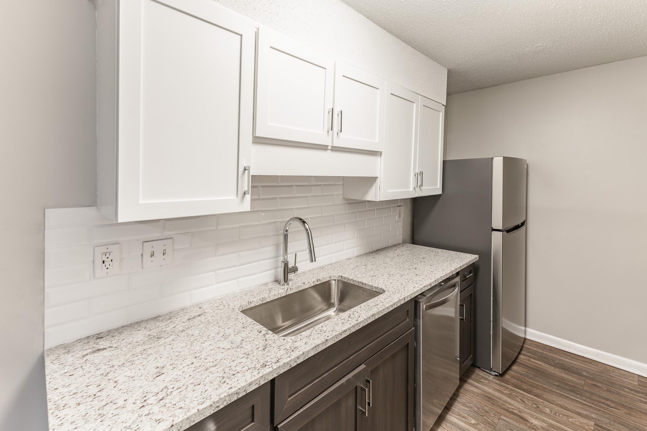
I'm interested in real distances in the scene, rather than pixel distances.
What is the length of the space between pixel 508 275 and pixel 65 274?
8.85 feet

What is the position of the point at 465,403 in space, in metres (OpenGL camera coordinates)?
(0.94, -1.25, -2.15)

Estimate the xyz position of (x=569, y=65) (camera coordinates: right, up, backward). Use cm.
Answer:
(196, 119, -259)

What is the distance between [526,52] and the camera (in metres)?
2.32

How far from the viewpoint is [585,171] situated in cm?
265

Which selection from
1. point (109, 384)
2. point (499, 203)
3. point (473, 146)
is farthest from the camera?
point (473, 146)

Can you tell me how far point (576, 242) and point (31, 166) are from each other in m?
3.51

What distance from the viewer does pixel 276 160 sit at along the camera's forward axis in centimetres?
140

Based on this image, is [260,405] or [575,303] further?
[575,303]

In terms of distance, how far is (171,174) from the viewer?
1056mm

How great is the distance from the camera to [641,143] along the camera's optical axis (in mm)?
2424

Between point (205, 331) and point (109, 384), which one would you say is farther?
point (205, 331)

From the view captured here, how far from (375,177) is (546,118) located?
1.94m

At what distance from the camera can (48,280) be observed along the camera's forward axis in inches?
42.4

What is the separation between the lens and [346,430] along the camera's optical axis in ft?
4.29

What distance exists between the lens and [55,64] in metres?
1.07

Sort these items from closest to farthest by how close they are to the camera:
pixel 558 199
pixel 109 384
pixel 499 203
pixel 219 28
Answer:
pixel 109 384 → pixel 219 28 → pixel 499 203 → pixel 558 199

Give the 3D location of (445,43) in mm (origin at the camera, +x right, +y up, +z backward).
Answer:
(815, 1146, -2168)

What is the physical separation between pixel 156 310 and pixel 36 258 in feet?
1.48

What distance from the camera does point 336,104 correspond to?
1.61m

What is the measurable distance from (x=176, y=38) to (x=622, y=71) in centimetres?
316

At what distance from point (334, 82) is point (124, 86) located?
948 millimetres
